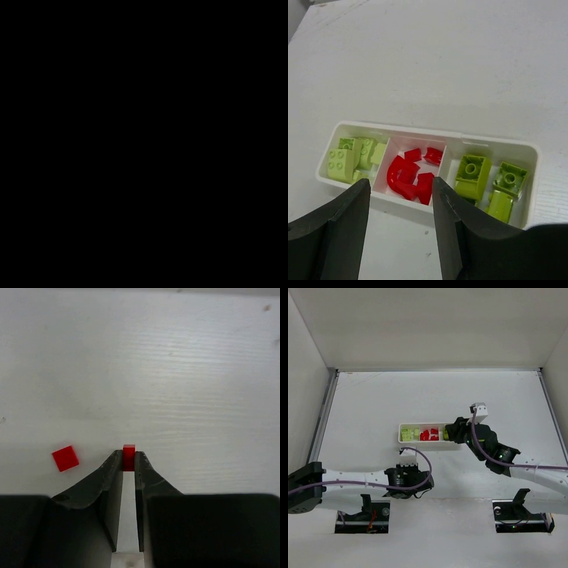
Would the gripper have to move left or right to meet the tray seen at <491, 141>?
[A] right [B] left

[A]

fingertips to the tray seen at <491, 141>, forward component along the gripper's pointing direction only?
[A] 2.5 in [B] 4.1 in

[B]

